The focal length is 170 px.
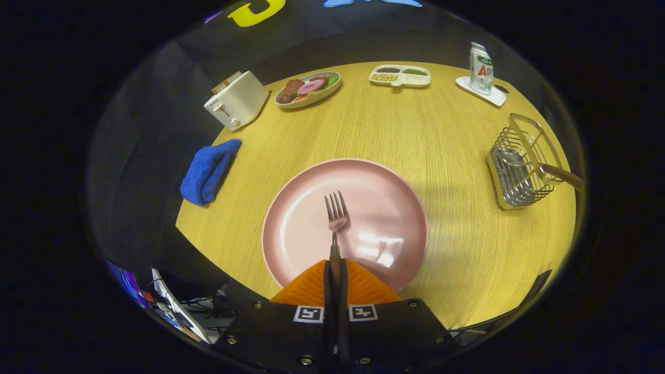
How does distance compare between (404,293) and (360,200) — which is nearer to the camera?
(404,293)

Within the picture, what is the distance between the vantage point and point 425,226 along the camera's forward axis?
15.5 centimetres

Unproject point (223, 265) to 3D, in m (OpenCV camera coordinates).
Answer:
(-0.202, 0.146, 0.229)

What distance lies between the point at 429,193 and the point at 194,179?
0.464 meters

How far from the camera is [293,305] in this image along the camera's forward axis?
66 mm

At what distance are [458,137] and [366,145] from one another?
0.154 m

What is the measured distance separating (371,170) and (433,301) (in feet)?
0.632

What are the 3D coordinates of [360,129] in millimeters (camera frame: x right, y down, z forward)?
(40, -127, 271)

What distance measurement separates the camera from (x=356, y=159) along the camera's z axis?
20.3 centimetres

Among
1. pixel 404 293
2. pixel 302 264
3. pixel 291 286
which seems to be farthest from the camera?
pixel 302 264

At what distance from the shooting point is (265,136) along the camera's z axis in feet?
1.175

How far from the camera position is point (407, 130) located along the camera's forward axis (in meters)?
0.240

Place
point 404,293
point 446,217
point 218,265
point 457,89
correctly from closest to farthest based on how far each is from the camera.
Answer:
1. point 404,293
2. point 446,217
3. point 218,265
4. point 457,89

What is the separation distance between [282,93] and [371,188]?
45.3cm

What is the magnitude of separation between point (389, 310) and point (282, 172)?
0.877 ft

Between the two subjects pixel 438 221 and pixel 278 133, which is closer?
pixel 438 221

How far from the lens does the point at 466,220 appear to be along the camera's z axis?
0.503 ft

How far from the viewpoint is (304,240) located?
0.202 metres

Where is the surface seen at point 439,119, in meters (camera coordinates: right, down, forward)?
(0.182, -0.151, 0.233)

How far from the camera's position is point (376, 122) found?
0.880 ft

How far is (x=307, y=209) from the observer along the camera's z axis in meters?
0.219

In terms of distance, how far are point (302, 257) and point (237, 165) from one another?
286 millimetres
